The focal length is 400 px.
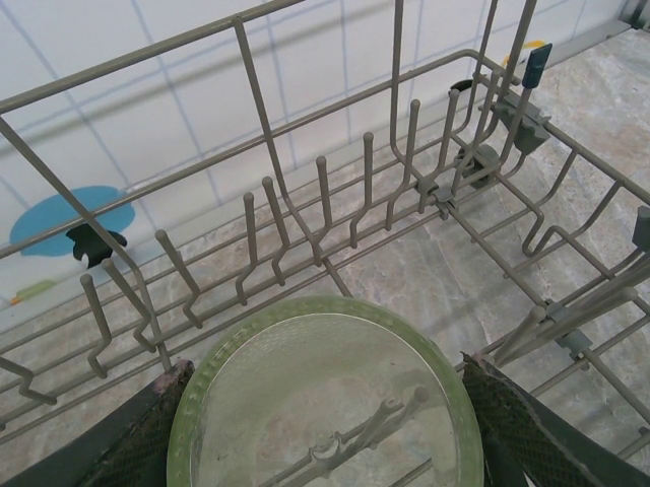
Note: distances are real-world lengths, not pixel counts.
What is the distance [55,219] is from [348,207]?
0.225 meters

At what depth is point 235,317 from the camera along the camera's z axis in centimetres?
27.5

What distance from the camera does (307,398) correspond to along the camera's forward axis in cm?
9.5

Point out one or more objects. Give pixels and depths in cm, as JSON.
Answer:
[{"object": "pale green tumbler", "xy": [325, 390], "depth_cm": 9.6}]

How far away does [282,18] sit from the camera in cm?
27.8

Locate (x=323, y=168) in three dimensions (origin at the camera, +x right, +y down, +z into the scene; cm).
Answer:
(0.0, -3.5, 18.1)

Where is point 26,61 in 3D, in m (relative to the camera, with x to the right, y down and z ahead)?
(-0.169, -0.105, 0.224)

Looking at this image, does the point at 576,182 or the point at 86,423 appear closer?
the point at 86,423

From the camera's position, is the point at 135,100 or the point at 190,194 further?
the point at 190,194

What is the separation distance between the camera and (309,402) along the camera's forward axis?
9.5 centimetres

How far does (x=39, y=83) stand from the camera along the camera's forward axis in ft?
0.768

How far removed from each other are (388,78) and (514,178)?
0.143 m

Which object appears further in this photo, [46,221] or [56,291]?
[56,291]

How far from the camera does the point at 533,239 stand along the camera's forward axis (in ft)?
0.932

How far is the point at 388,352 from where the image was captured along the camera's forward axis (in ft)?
0.309

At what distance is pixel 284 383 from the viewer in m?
0.095

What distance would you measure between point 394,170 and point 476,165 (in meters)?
0.069

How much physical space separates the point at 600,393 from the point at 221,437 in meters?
0.230
